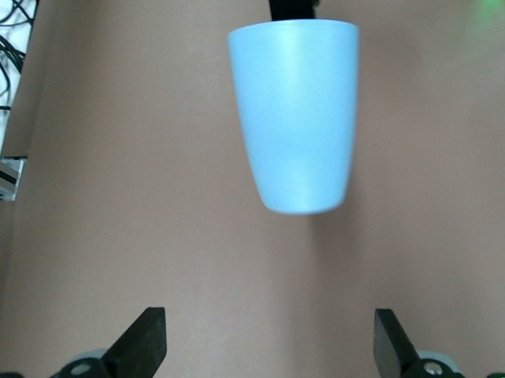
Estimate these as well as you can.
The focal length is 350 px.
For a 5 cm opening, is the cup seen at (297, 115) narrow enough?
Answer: no
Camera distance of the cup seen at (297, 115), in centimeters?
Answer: approximately 25.6 cm
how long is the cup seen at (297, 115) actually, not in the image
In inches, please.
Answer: approximately 5.6 in
